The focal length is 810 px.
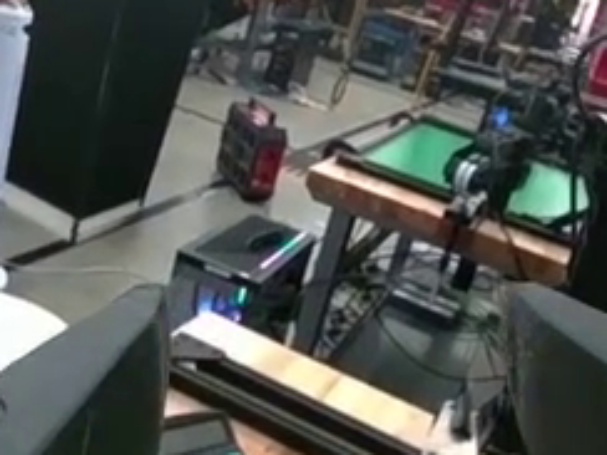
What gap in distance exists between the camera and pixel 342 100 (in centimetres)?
589.4

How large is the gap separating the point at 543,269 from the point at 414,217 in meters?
0.308

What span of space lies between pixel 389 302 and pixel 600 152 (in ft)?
6.767

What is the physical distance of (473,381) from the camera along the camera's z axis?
97.6 centimetres

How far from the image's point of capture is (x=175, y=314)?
2.049 m

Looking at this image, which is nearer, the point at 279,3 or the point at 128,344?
the point at 128,344

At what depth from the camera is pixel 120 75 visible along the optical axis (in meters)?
3.146

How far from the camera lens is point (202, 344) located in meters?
0.949

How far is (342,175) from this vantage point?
1.969 m

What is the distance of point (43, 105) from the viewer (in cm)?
324.0

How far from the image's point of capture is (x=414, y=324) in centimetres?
268.7

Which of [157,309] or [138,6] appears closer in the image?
[157,309]

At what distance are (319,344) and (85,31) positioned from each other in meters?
1.676

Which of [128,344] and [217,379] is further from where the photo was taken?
[217,379]

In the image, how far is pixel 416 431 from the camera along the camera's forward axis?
92.1 cm

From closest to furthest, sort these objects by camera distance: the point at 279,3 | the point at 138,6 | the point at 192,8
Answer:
the point at 138,6, the point at 192,8, the point at 279,3

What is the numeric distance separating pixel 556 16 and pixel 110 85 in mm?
3016

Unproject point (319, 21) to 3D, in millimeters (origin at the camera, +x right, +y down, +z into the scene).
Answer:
(109, -1456, 5610)

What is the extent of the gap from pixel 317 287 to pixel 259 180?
7.453 ft

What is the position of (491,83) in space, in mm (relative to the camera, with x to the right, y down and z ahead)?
(787, -610, 3392)

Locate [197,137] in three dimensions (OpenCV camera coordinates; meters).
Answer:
(-0.664, -0.563, 4.996)

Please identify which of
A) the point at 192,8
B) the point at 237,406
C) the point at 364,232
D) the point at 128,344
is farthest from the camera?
the point at 192,8

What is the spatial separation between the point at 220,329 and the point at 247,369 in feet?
0.341
